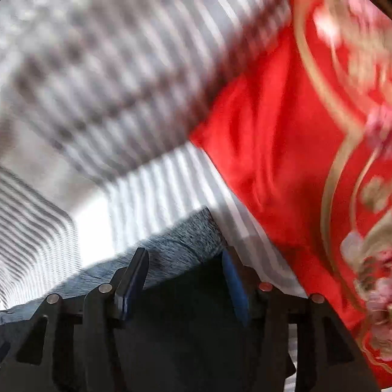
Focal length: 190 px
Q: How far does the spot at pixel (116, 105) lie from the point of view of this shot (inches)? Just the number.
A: 5.3
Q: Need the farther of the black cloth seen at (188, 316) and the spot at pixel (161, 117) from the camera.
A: spot at pixel (161, 117)
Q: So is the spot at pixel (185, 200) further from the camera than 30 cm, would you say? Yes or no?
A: no
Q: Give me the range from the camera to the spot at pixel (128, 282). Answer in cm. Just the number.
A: 7.9
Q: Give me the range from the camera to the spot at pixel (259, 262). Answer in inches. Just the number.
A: 5.7
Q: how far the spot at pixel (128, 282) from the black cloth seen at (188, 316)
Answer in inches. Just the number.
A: 2.8
